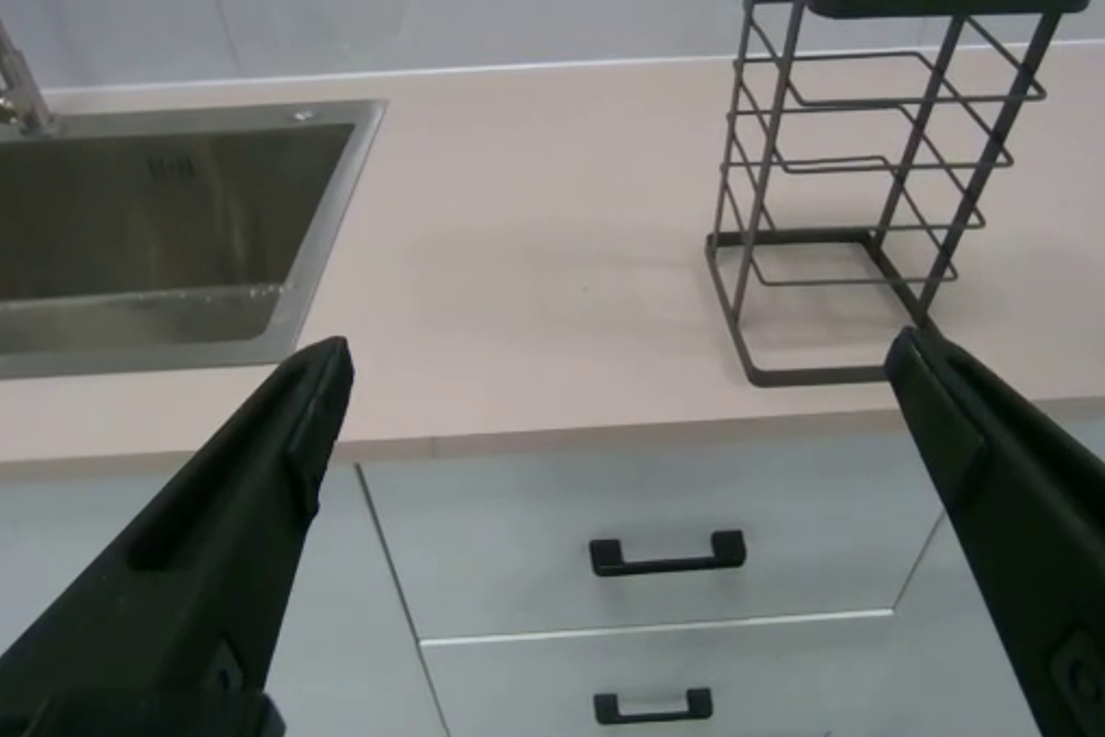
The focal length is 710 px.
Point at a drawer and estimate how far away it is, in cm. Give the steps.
Pixel: (492, 521)
Endpoints: (391, 552), (934, 519)
Size in pixels = sqrt((934 - 391)^2 + (552 - 519)^2) = 544 px
True size: about 34.6 cm
Depth = focal length * true size / size in pixels = 710 * 34.6 / 544 = 45.2 cm
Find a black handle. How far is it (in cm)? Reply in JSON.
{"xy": [729, 540], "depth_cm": 44.7}
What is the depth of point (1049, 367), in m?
0.400
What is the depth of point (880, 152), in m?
0.636
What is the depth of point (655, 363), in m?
0.407
